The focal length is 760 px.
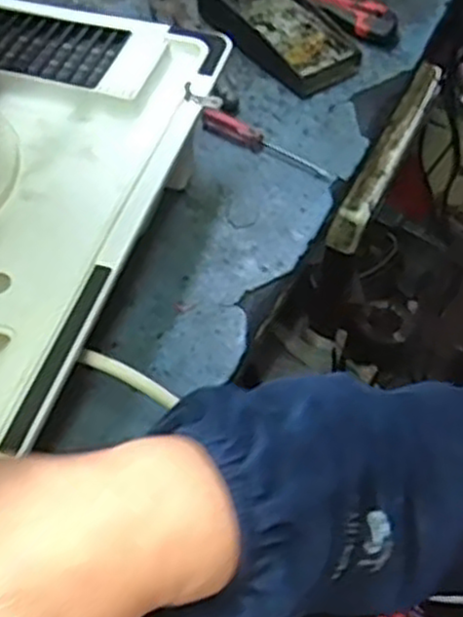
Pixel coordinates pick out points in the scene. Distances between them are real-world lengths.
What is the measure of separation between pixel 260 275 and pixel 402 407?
0.22m

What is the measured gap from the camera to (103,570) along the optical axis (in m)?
0.28

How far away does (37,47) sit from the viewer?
1.827 feet

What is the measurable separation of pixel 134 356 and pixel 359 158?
0.26 metres

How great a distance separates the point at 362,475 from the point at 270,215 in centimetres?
30.7

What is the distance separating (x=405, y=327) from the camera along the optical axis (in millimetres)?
1467

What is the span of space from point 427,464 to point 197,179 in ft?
1.14

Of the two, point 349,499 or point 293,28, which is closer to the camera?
point 349,499

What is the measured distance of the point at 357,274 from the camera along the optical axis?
155.2 centimetres

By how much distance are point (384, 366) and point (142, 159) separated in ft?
3.40

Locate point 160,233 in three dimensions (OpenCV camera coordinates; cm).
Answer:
(-5.4, -5.7, 57.6)

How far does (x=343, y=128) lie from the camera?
2.145ft

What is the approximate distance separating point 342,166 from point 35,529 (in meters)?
0.43

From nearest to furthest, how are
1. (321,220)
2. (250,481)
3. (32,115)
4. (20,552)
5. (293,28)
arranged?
(20,552), (250,481), (32,115), (321,220), (293,28)

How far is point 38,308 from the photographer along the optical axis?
1.378 ft

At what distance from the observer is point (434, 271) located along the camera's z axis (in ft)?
5.05

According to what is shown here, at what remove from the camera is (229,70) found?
0.71 m

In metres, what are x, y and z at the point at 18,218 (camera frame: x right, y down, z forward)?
(-0.131, -0.055, 0.457)

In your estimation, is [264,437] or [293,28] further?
[293,28]

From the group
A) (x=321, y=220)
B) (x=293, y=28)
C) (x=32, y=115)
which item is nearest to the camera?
(x=32, y=115)

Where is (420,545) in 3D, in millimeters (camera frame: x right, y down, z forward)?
(82, 104, 338)

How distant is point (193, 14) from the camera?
2.415 feet

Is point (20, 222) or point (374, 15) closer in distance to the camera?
point (20, 222)
